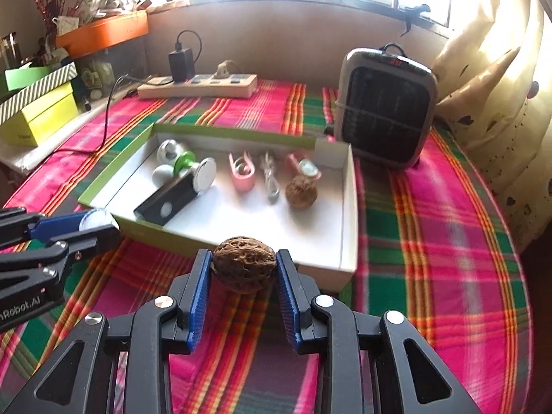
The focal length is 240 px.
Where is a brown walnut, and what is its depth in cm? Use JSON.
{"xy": [244, 268], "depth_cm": 10.2}
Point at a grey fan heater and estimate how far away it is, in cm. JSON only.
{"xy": [384, 106], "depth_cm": 20.8}
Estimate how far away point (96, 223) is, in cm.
14.3
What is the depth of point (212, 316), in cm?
15.0
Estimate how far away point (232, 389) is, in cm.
11.2
